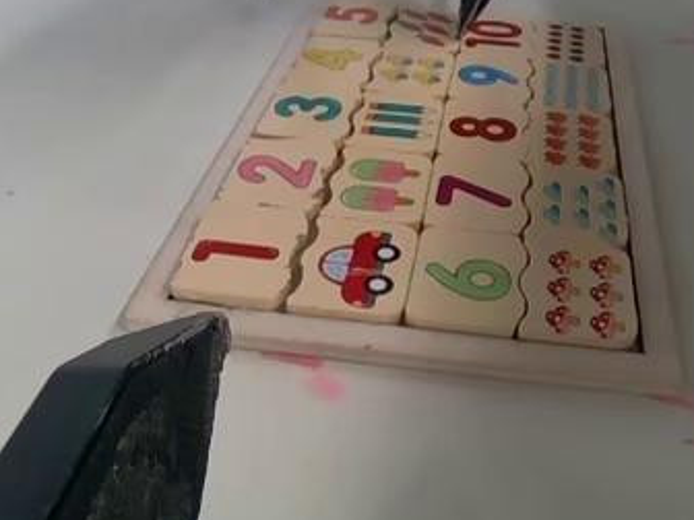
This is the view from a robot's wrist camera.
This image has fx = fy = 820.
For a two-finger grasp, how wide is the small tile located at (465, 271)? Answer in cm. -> 3 centimetres wide.
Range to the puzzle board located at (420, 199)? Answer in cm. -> Roughly 23 centimetres from the viewpoint.
